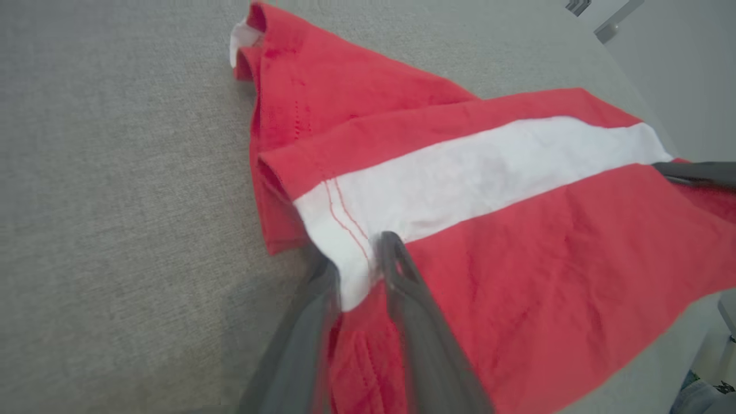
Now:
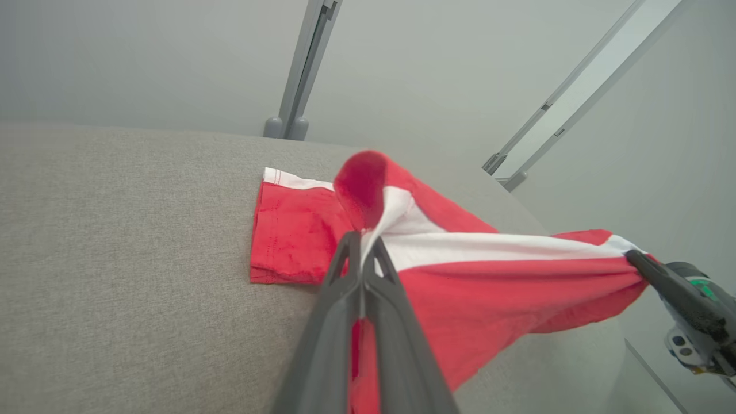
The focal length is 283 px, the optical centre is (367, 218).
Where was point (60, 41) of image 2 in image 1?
out of view
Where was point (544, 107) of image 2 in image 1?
out of view
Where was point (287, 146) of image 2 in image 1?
out of view
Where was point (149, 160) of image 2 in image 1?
out of view
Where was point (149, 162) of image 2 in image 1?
out of view
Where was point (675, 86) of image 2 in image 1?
out of view
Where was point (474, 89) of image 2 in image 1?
out of view
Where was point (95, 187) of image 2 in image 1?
out of view
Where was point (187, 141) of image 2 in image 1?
out of view
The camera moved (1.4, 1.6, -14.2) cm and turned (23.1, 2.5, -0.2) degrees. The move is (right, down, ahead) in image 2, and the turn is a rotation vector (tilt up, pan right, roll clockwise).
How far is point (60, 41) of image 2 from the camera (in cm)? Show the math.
In image 1: out of view, so can't triangulate
Depth ≈ 38.9 cm
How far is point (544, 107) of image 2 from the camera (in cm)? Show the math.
In image 1: out of view, so can't triangulate
Depth ≈ 114.8 cm
